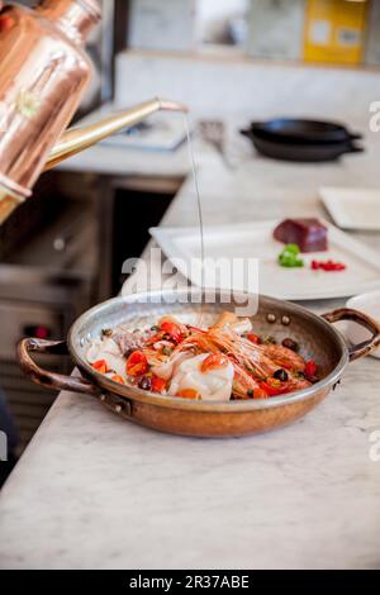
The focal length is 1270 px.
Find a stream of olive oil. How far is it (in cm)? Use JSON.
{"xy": [199, 210], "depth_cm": 148.9}
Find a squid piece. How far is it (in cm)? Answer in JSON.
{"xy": [203, 380], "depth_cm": 128.7}
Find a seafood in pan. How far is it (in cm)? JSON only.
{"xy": [203, 360], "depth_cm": 130.1}
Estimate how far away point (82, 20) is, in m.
1.12
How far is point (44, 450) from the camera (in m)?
1.25
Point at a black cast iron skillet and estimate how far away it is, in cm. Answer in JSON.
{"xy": [299, 148], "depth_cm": 246.5}
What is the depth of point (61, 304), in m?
2.46
